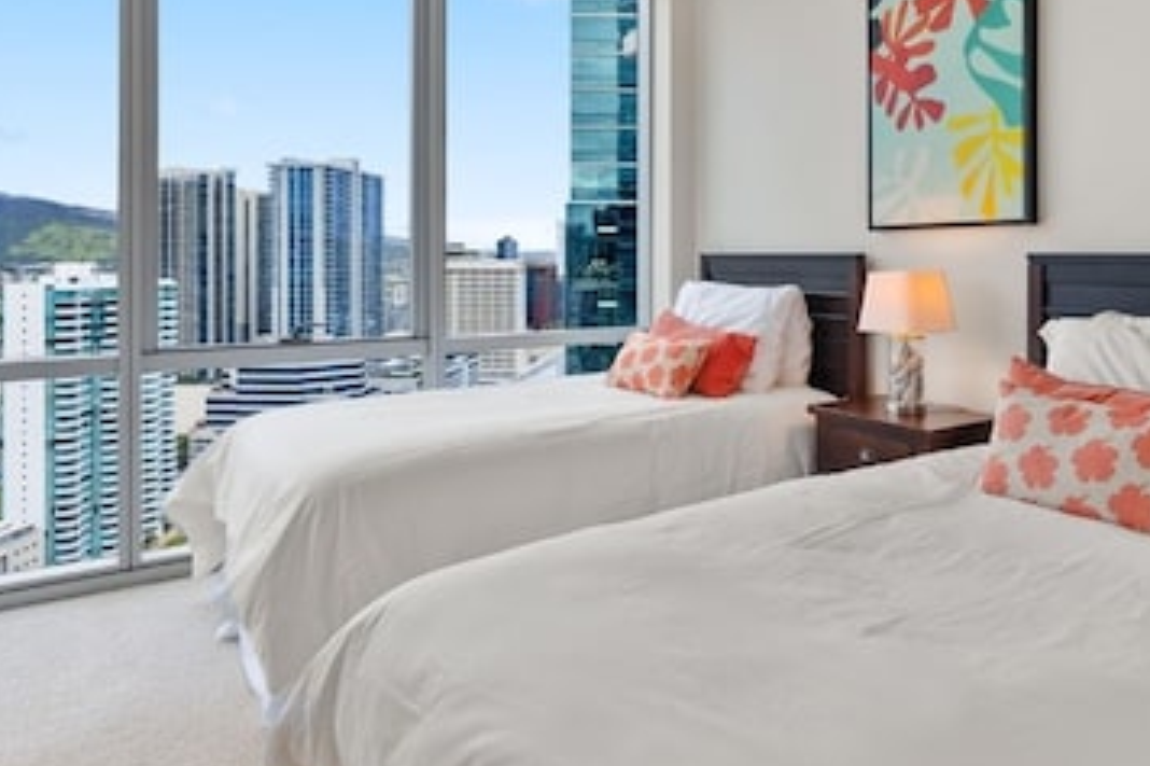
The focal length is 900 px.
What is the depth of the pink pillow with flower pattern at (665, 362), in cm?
334.9
